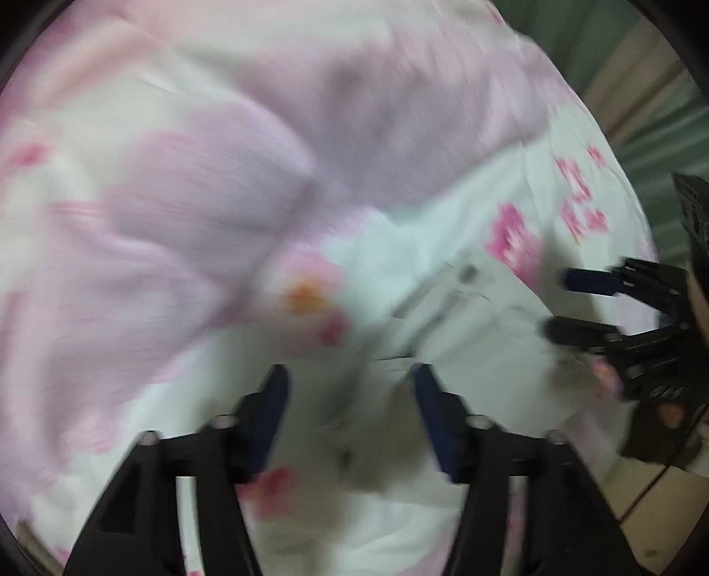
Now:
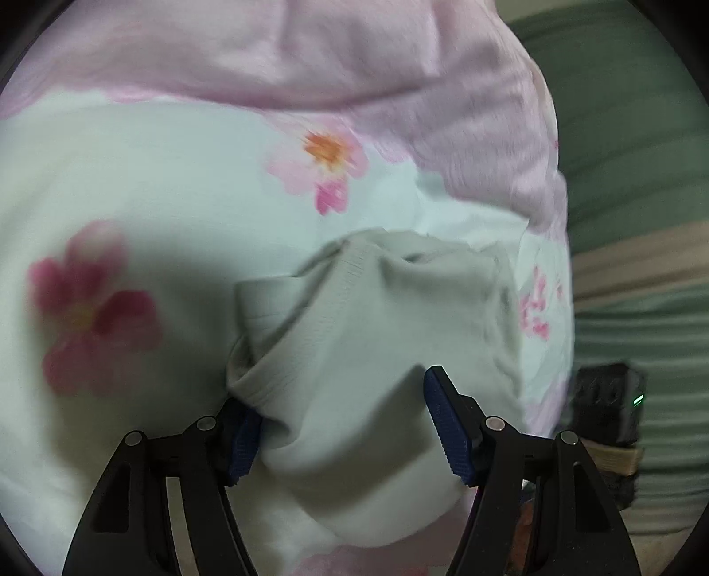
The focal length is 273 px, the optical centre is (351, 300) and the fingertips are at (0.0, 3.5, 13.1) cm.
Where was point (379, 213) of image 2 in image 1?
[380, 290]
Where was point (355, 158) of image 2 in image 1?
[325, 276]
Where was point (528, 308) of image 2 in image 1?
[573, 207]
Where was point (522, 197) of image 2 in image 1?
[495, 146]
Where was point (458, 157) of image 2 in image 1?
[406, 177]
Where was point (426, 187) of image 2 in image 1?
[402, 217]
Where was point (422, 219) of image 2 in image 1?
[418, 252]
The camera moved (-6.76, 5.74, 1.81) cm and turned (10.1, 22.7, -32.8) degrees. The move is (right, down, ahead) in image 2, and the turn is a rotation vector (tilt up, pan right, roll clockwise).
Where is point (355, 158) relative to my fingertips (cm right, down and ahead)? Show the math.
Match in image 1: (325, 276)
Lens distortion: noticeable, but triangulation still works here
Corrected for the turn = (325, 276) rotated by (-10.1, -22.7, 32.8) degrees = (218, 278)
Parallax in x = 218 − 355 = -137 px
Pixels from centre = 218 − 351 = -133 px
Depth = (focal length × move right − pixels from centre × move ahead) / parallax = (273 × (-6.76) − (-133) × 1.81) / (-137) = (-1845.48 − (-240.73)) / (-137) = -1604.75 / (-137) = 11.7 cm
Right of the camera ≈ 0.2 cm
Down from the camera ≈ -6.7 cm
From the fingertips = (right, down, depth) − fingertips = (0.2, -6.7, 11.7) − (0.0, 3.5, 13.1) = (0.2, -10.2, -1.4) cm
Would closing now pinch that exact spot? no
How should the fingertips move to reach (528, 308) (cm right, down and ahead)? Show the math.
Match in image 1: (573, 207)
Lens distortion: too large to triangulate
Estimated depth ≈ 28.0 cm
Right of the camera ≈ 21.6 cm
Down from the camera ≈ 0.9 cm
From the fingertips = (right, down, depth) − fingertips = (21.6, 0.9, 28.0) − (0.0, 3.5, 13.1) = (21.6, -2.6, 14.9) cm
Would closing now pinch that exact spot? no
